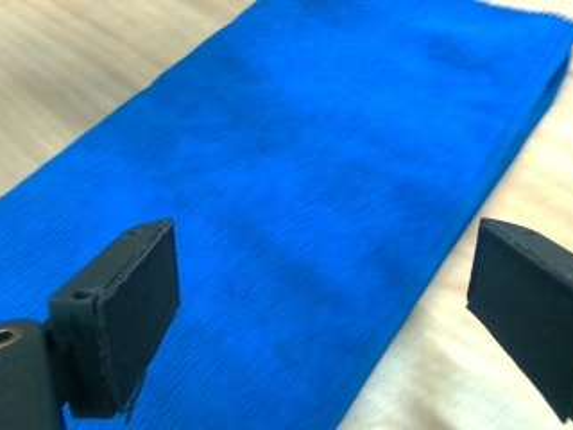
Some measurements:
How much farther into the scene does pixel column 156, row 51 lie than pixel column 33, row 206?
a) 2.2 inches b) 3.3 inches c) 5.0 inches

a)

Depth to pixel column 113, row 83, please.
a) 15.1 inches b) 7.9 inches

b)

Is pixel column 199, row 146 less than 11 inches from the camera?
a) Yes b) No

a)

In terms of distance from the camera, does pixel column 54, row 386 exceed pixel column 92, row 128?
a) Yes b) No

b)

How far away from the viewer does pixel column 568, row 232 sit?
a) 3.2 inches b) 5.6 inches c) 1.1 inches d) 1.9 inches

b)

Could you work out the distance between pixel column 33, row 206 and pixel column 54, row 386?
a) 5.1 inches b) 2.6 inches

a)

